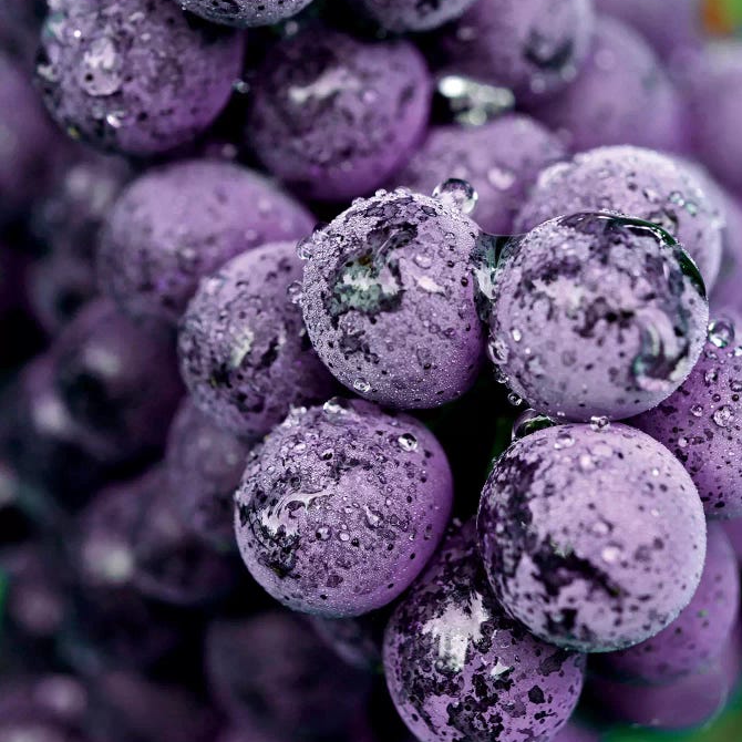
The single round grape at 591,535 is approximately 1.5 cm in width.
